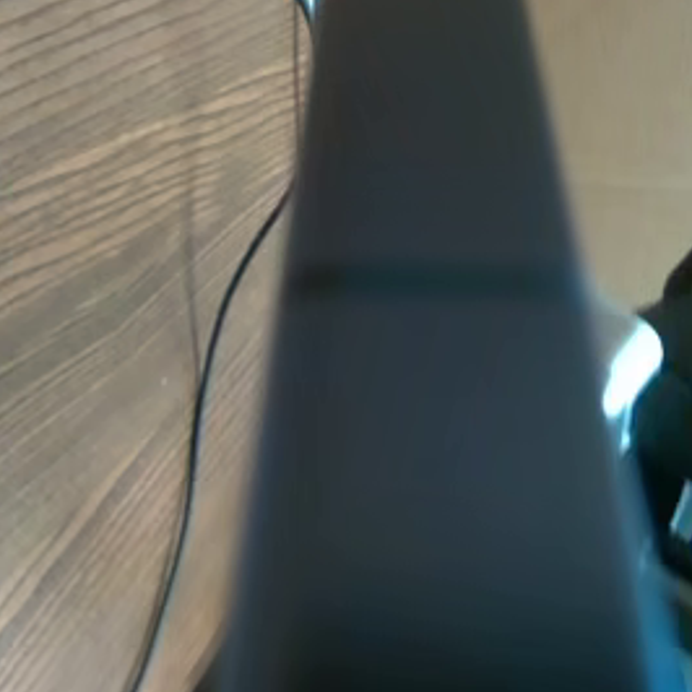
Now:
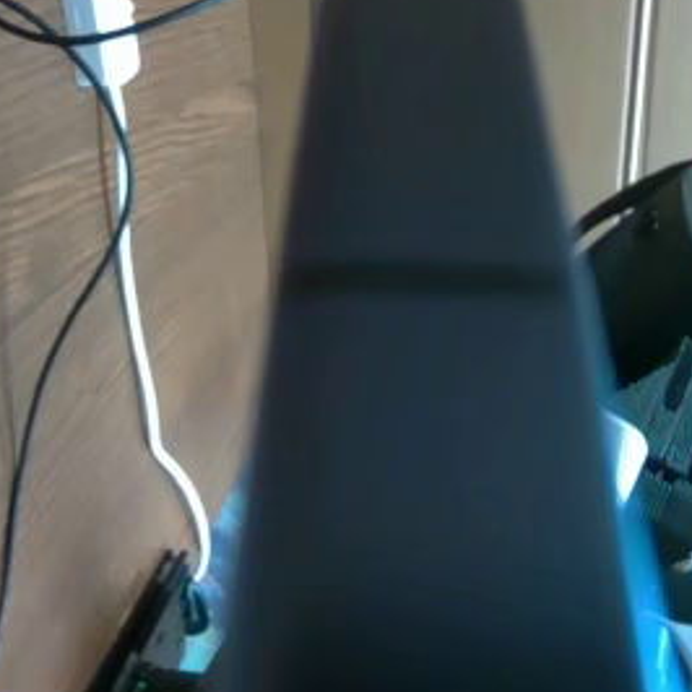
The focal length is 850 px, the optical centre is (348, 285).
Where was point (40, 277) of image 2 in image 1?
[228, 194]
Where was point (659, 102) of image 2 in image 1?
out of view
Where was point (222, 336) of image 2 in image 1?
hidden
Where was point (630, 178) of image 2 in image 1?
out of view
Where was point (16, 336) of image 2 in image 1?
[202, 256]
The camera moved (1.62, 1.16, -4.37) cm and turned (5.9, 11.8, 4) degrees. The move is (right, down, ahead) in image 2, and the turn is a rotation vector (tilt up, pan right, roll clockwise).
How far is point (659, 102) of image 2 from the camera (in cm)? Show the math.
In image 1: out of view, so can't triangulate
Depth by eye ~ 93.3 cm
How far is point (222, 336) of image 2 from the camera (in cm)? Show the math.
In image 1: hidden, so can't triangulate
Depth by eye ~ 88.5 cm
